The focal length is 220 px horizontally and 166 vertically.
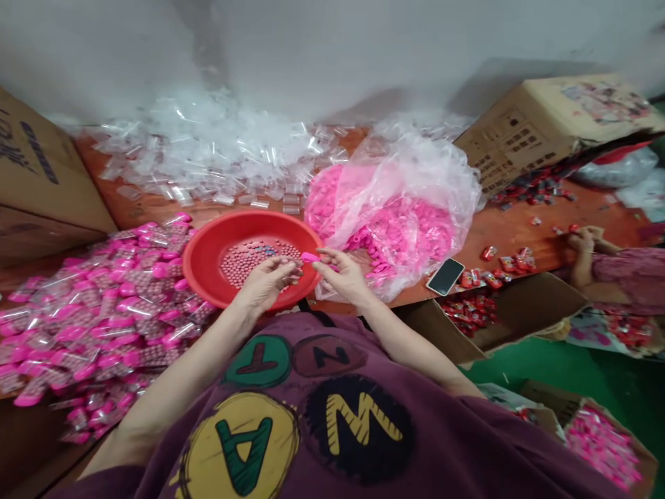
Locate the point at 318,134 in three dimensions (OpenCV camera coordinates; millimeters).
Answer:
(-49, -549, 770)

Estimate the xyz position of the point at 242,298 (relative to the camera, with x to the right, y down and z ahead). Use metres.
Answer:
(-0.144, 0.103, 0.346)

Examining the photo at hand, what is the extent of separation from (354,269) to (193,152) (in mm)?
640

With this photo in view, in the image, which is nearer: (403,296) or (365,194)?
(365,194)

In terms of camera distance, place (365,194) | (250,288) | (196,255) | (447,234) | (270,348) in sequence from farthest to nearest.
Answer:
(447,234), (365,194), (196,255), (250,288), (270,348)

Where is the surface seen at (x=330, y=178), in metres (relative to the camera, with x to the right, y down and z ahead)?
(-0.006, -0.281, 0.641)

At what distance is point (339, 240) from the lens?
0.599 m

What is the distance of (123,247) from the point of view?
0.517 meters

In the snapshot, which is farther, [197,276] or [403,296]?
[403,296]

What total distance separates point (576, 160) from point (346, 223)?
42.54 inches

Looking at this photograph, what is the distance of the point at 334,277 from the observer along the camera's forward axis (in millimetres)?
368

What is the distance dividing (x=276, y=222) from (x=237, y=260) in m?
0.183

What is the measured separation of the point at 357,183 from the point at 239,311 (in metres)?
0.521

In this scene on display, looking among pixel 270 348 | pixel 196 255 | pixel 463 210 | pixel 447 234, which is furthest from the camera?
pixel 447 234

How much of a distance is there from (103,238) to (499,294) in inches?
59.33

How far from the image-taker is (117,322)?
17.26 inches

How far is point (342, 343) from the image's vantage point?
1.036 ft

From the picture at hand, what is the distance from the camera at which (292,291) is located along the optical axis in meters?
0.595

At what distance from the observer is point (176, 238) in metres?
0.575

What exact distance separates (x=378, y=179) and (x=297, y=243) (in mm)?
335

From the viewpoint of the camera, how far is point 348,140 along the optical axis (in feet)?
2.743

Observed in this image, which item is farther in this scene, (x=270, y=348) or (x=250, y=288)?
(x=250, y=288)

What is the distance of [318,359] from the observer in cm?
27.1
